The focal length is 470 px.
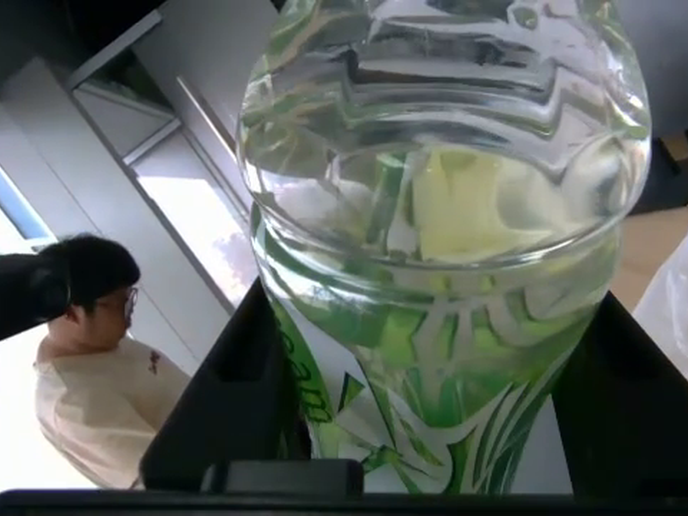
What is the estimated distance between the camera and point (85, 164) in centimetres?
262.9

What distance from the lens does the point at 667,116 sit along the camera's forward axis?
0.74 metres

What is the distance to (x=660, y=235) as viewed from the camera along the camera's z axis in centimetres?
68.6

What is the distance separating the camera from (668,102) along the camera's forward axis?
72.8 centimetres

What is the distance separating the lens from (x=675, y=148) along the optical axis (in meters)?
0.80

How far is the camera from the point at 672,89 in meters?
0.71

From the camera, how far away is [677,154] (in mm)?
803

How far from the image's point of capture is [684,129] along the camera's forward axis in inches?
28.09

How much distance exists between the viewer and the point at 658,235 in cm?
69.0
